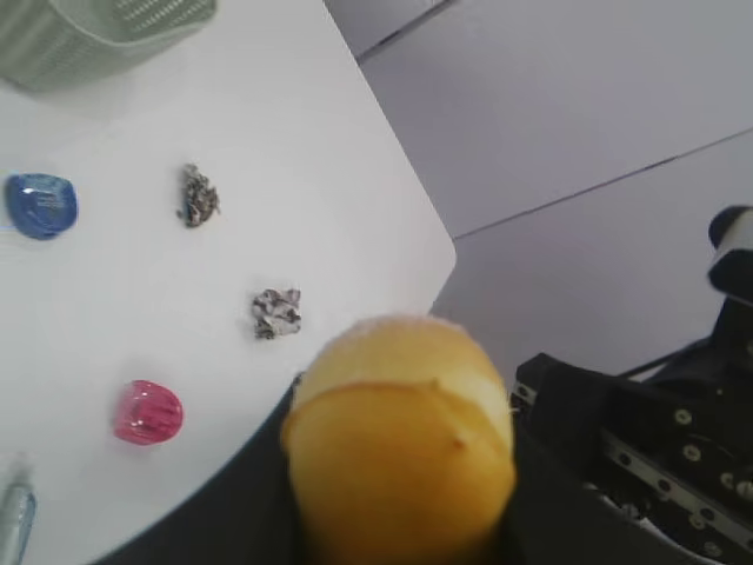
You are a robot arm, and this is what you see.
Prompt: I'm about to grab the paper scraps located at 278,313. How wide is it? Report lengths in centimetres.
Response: 4.0 cm or so.

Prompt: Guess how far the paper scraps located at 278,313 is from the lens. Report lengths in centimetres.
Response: Maybe 49.0 cm.

